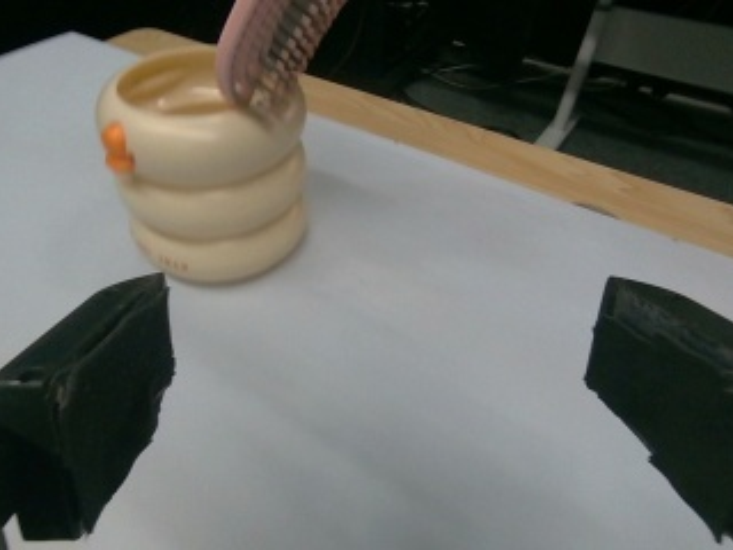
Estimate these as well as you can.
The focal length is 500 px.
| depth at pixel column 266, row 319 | 10 in |
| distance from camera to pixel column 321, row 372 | 9 in |
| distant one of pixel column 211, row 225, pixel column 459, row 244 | pixel column 459, row 244 |
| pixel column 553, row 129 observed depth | 64 in |
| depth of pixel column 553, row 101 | 72 in |
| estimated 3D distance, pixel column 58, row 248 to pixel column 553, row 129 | 63 in |
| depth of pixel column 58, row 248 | 11 in |
